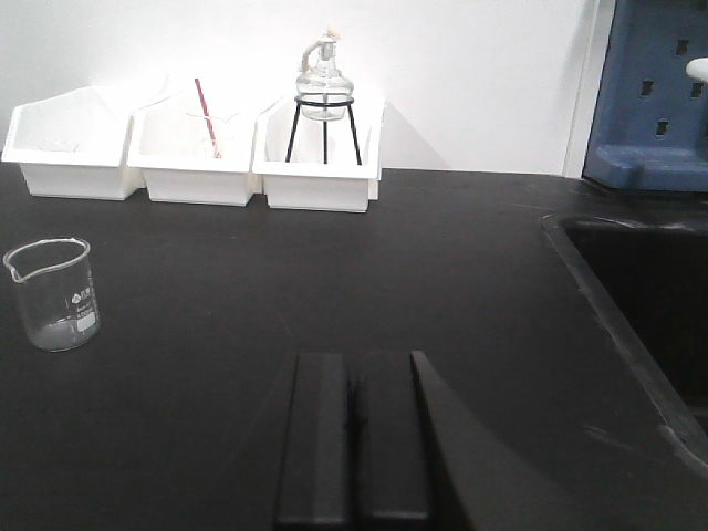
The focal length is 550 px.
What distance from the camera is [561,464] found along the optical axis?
1.117ft

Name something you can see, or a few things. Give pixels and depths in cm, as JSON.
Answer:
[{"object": "dark sink", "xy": [652, 298], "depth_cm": 60.5}]

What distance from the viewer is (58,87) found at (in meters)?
0.854

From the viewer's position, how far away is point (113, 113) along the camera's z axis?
84.6 centimetres

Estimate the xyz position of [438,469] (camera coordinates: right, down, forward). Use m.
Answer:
(0.012, 0.032, 0.079)

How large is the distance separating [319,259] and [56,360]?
26.5cm

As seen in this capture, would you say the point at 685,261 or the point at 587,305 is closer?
the point at 587,305

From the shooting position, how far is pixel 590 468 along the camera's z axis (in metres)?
0.338

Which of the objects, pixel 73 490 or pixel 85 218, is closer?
pixel 73 490

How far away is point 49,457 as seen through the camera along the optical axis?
1.094ft

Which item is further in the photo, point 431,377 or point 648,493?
point 648,493

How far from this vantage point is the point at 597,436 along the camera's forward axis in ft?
1.193

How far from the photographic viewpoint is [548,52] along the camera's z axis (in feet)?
2.706

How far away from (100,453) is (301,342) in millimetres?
166

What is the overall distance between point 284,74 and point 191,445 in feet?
2.011

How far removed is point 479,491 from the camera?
71 mm

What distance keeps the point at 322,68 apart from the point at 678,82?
0.543 m

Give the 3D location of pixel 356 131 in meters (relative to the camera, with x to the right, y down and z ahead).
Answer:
(0.006, -0.177, 0.826)
